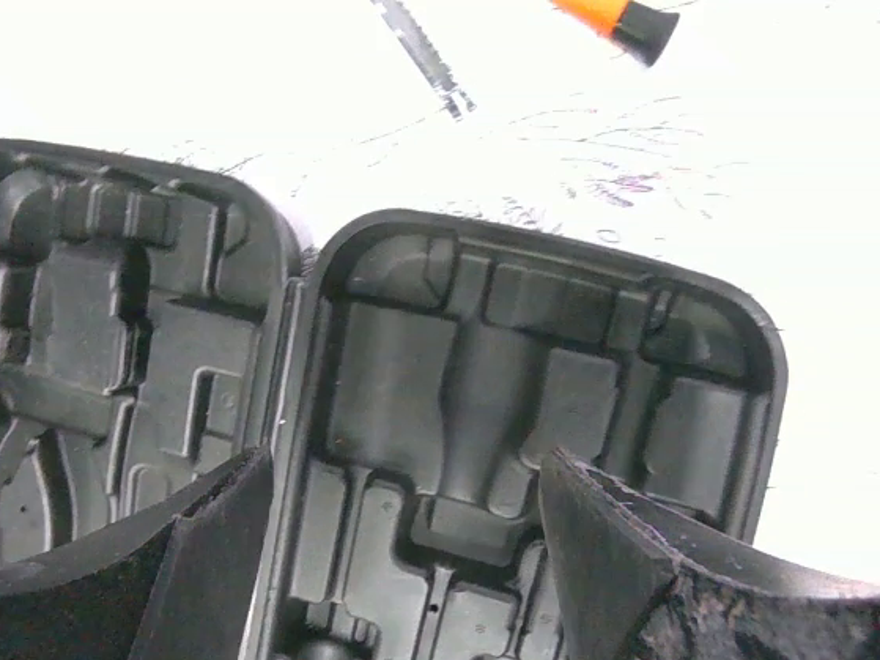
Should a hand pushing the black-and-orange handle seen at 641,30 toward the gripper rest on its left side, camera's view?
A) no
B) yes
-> A
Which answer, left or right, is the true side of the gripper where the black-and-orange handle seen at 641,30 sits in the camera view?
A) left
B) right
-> B
